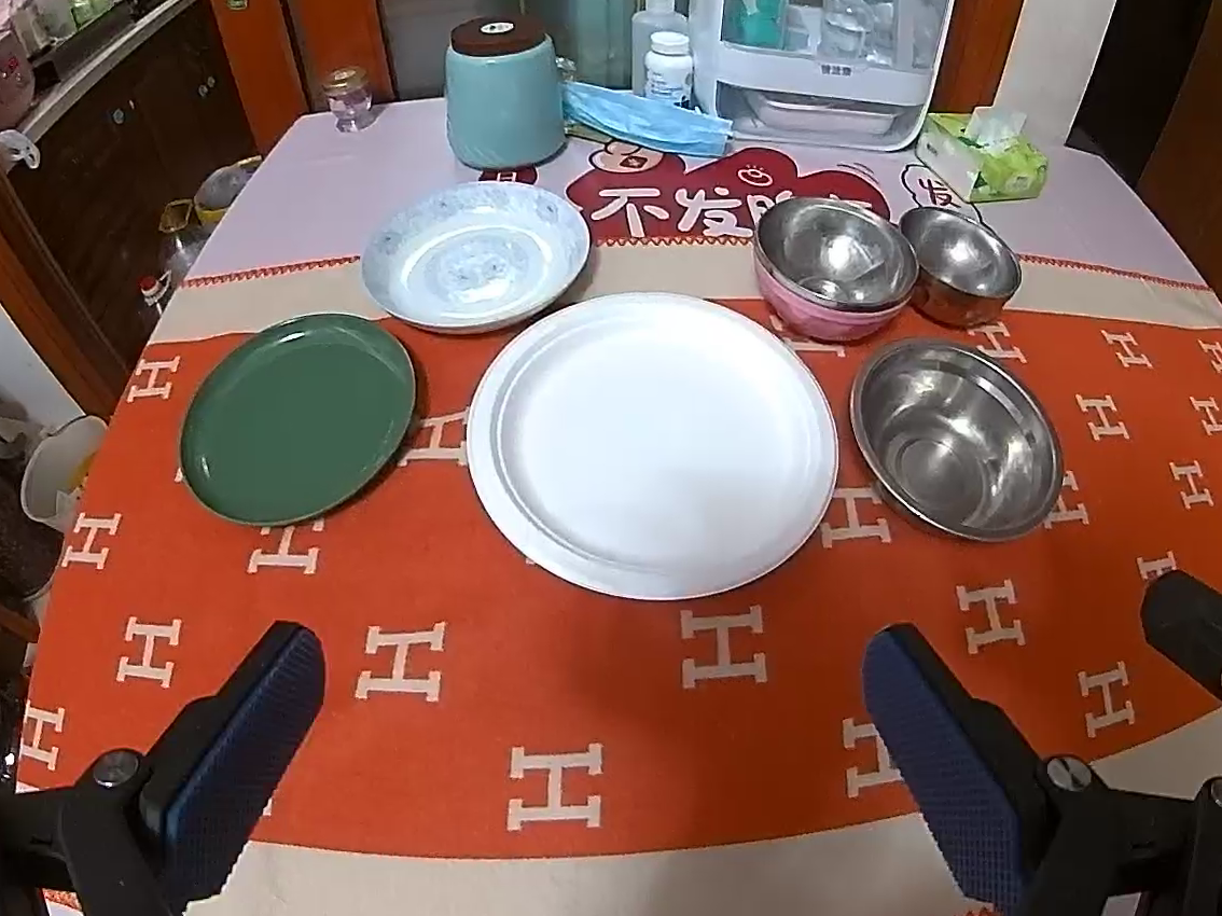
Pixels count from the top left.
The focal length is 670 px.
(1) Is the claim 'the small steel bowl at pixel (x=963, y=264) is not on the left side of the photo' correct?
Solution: Yes
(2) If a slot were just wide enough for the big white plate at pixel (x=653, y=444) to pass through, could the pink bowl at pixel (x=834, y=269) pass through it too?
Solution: Yes
